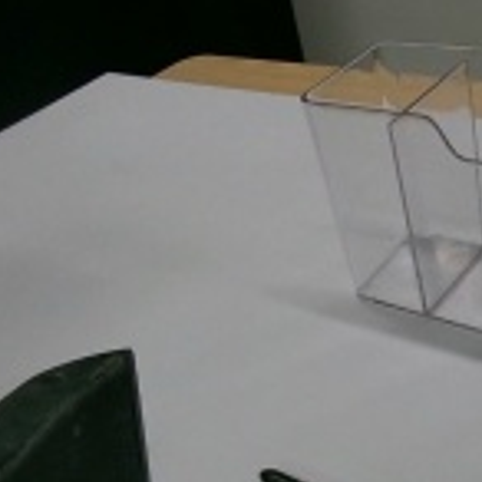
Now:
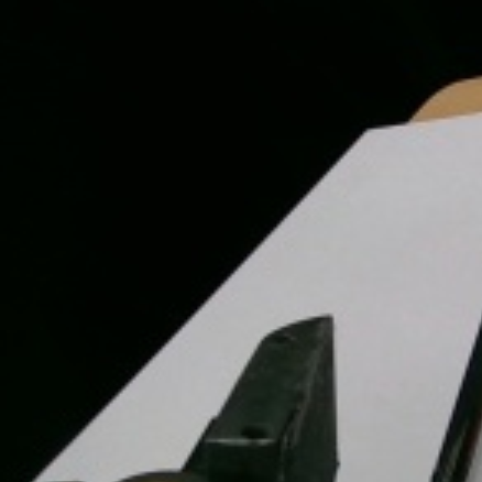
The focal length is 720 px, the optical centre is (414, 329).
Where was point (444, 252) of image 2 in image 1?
[130, 190]
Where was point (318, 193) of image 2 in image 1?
[40, 114]
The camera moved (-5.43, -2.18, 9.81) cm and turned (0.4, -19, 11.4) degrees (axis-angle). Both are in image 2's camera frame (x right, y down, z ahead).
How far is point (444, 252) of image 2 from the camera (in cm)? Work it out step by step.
Same point in image 1: (130, 190)
Lens distortion: small
Corrected for the turn = (130, 190) rotated by (-0.4, 19, -11.4) degrees = (362, 237)
Shift in x = 362 - 444 = -82 px
Pixels from centre = 362 - 414 = -52 px
Depth = (focal length * move right - pixels from centre * move ahead) / shift = (720 * (-5.43) - (-52) * 9.81) / (-82) = (-3909.6 - (-510.12)) / (-82) = -3399.48 / (-82) = 41.5 cm
